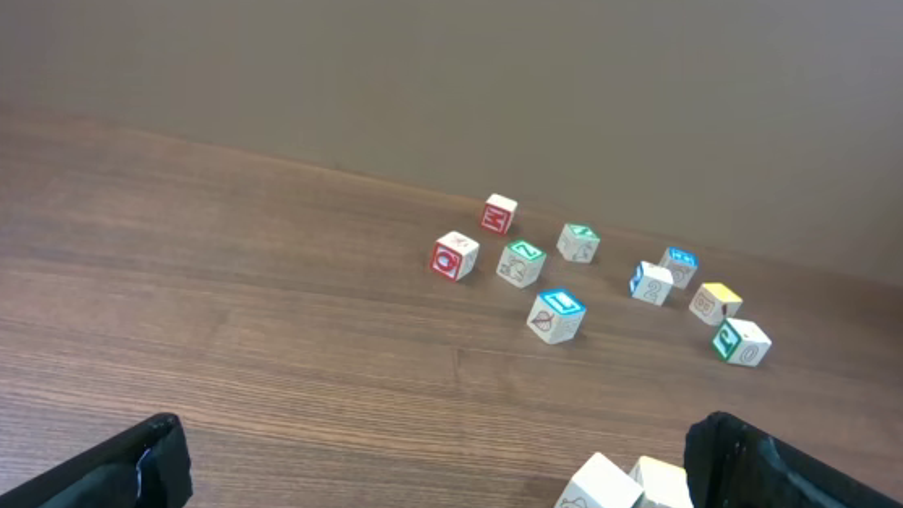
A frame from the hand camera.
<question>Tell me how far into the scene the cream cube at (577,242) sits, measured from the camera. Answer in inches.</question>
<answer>21.6</answer>
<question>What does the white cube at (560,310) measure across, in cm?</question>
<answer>3.8</answer>
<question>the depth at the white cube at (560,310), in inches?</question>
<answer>16.2</answer>
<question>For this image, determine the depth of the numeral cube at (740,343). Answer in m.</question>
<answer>0.450</answer>
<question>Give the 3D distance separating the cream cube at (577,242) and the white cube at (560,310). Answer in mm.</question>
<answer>154</answer>
